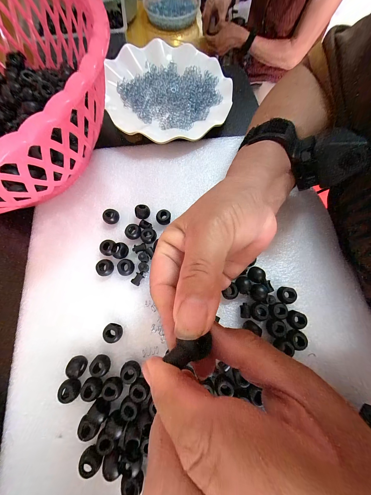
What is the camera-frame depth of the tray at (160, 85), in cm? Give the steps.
Edge pixels: (105, 90), (232, 90)
Real size across the view ≈ 18.2 cm
Size in the image = 232 − 105 = 127 px
Focal length ≈ 180 px
Distance = focal length × real size / size in the image = 180 × 18.2 / 127 = 25.8 cm
